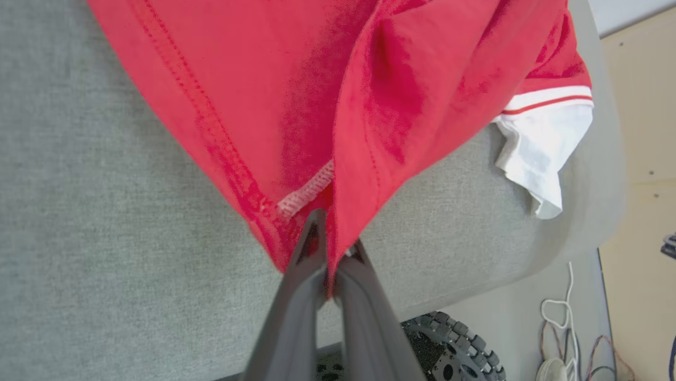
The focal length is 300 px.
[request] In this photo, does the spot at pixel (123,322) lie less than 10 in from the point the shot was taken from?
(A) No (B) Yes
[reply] B
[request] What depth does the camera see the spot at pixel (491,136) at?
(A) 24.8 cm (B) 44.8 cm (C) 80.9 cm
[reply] A
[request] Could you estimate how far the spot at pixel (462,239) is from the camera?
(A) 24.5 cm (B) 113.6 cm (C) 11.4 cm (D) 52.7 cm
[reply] A
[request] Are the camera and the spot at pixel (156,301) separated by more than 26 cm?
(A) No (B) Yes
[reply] A
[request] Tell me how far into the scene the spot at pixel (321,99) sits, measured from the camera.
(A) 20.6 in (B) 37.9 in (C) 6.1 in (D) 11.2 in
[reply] C
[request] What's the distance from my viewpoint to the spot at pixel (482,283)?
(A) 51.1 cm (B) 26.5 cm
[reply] B
